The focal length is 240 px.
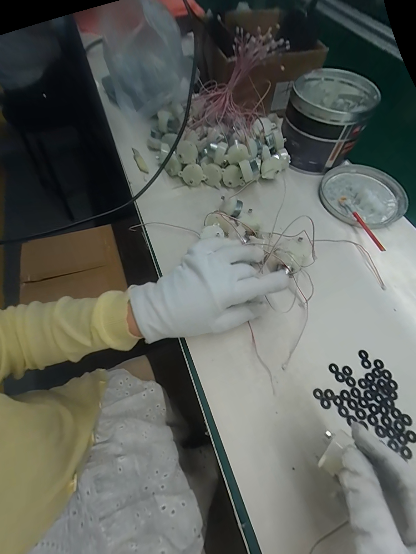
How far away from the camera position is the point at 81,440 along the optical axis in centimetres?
25.8

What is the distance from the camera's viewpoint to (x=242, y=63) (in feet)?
1.264

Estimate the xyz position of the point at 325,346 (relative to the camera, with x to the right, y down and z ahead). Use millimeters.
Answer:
(137, 82, 285)

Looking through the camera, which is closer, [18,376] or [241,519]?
[241,519]

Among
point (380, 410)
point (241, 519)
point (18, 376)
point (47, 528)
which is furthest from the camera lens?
point (18, 376)

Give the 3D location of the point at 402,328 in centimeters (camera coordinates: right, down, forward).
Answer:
(23.7, 6.3, 29.6)

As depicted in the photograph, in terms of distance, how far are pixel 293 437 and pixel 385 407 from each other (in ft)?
0.344

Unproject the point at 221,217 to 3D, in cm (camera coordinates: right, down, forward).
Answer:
(1.8, -8.2, 33.4)

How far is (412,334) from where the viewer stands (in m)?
0.293

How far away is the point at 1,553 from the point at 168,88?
53.7 centimetres

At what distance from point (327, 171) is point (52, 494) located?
53.3 centimetres

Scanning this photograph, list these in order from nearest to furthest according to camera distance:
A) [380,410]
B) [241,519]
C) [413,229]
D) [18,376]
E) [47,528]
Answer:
1. [47,528]
2. [241,519]
3. [380,410]
4. [18,376]
5. [413,229]

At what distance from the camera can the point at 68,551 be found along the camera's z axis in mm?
190

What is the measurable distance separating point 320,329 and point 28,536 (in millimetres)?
309

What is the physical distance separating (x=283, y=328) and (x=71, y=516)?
263 mm

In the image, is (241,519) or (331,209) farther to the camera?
(331,209)

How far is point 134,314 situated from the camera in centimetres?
25.2

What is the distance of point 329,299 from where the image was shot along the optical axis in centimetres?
30.9

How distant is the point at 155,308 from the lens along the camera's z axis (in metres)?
0.248

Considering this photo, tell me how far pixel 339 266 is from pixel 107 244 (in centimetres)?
62.7

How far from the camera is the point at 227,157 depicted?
0.384 metres

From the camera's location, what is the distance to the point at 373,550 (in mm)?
141

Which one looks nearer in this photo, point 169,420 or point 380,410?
point 380,410
